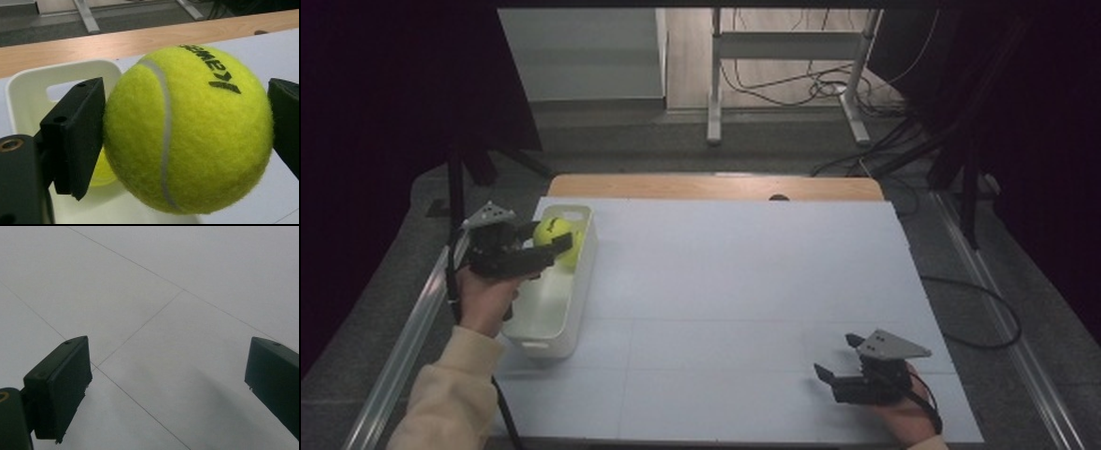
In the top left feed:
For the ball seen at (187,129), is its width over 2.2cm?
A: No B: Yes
B
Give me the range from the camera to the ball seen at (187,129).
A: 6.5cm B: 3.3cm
A
